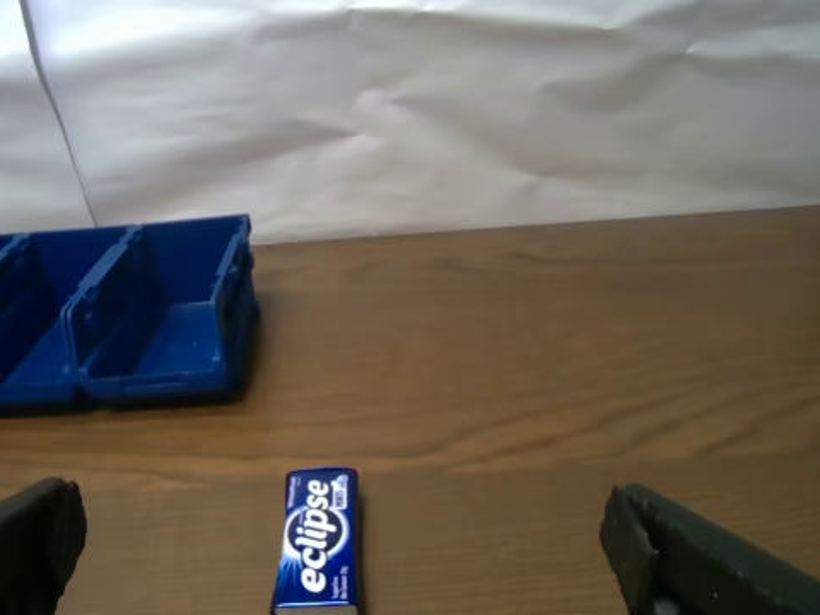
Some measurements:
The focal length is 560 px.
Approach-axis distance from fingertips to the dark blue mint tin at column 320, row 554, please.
Around 10 centimeters to go.
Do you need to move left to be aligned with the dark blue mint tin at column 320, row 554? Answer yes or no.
Yes.
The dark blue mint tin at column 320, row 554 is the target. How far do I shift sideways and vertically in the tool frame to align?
It's 2 centimeters left and 15 centimeters down.
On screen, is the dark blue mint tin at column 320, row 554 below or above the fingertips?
In the photo, the dark blue mint tin at column 320, row 554 is below the fingertips.
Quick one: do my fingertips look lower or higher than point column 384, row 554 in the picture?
The fingertips are higher in the picture.
